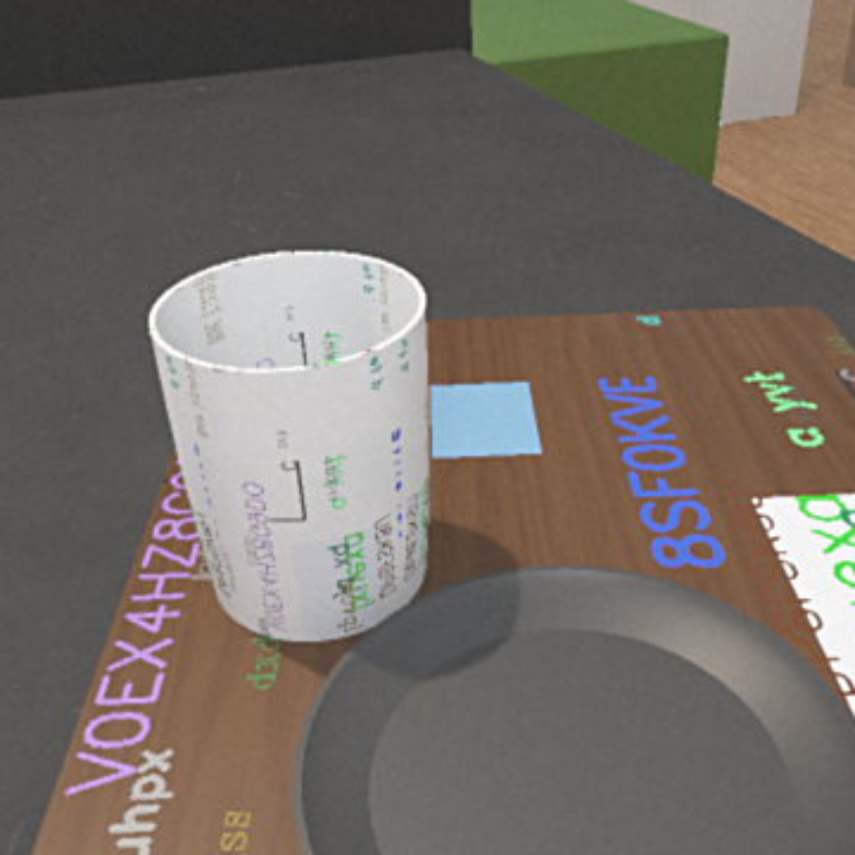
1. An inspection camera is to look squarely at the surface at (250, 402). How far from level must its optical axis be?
around 0 deg
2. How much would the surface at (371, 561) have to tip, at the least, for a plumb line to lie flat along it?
around 3 deg
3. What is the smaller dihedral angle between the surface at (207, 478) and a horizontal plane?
around 88 deg
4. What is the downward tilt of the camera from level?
around 32 deg
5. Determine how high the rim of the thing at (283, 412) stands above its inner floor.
around 92 mm
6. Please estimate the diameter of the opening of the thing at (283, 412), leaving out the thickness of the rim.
around 75 mm
